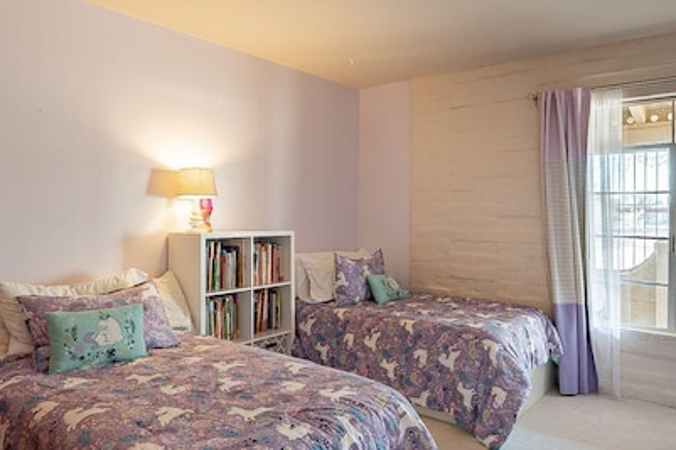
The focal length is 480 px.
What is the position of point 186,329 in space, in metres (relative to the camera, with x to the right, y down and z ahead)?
(-0.90, 0.63, 3.07)

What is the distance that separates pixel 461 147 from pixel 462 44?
3.08 ft

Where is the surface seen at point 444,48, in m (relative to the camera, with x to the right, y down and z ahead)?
(0.80, -1.31, 3.44)

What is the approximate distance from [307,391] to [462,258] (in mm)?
2439

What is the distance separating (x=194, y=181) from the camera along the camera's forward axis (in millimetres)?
3220

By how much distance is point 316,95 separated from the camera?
433cm

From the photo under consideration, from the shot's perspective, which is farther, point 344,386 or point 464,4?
point 464,4

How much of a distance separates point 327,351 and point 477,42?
97.6 inches

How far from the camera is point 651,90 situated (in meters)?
3.01

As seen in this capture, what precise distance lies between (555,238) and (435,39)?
169 centimetres

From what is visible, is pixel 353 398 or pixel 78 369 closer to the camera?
pixel 353 398

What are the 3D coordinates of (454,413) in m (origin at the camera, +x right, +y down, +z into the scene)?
(0.72, 1.15, 2.87)

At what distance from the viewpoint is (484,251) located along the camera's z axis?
390 cm

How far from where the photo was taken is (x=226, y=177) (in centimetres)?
371

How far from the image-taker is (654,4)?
2.53 m

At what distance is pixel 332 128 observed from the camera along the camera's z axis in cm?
449

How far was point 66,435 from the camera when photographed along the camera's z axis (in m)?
1.71

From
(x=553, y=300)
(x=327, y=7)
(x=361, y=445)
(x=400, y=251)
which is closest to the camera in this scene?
(x=361, y=445)

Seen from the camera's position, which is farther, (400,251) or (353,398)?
(400,251)

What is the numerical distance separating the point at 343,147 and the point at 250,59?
1209mm

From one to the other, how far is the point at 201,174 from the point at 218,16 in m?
0.99

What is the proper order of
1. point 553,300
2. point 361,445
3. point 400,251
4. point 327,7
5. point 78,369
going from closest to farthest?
1. point 361,445
2. point 78,369
3. point 327,7
4. point 553,300
5. point 400,251

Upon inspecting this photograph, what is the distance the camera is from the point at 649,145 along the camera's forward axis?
3142 millimetres
